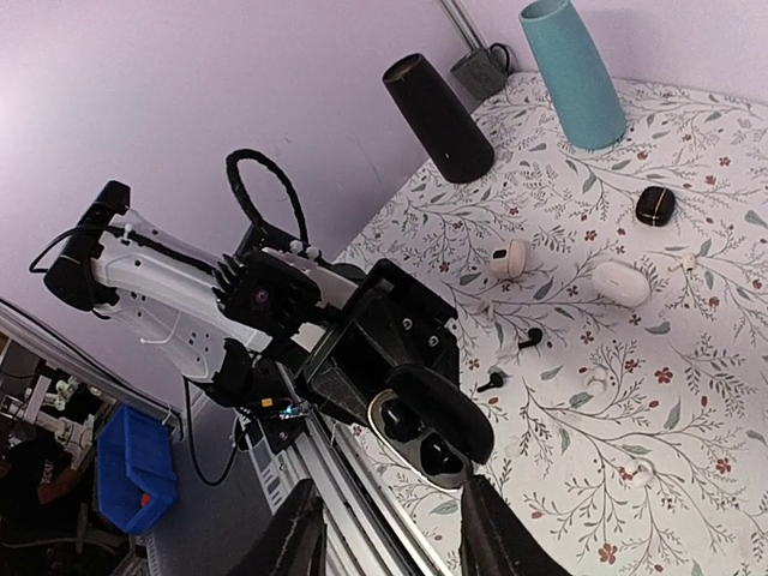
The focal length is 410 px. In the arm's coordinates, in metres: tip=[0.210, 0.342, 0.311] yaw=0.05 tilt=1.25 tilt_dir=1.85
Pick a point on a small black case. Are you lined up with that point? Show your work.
Small black case: pixel (654, 209)
Where the gripper would land, going straight down: (591, 537)
Error right in the picture ≈ 0.175 m
Error up in the picture ≈ 0.296 m
Picture right, in the arm's axes = (cos(yaw), sin(yaw)) = (cos(0.05), sin(0.05)) = (0.999, 0.050)
Picture up, in the arm's axes = (-sin(yaw), cos(yaw)) = (-0.050, 0.999)
Move = error right · picture right + error up · picture up = 0.175 · (0.999, 0.050) + 0.296 · (-0.050, 0.999) = (0.160, 0.304) m
Target = tip + move = (0.210, 0.342) + (0.160, 0.304) = (0.370, 0.646) m
Length of the move = √(0.160² + 0.304²) = 0.344 m
Lined up (within 0.02 m)? 0.344 ≥ 0.02, so no
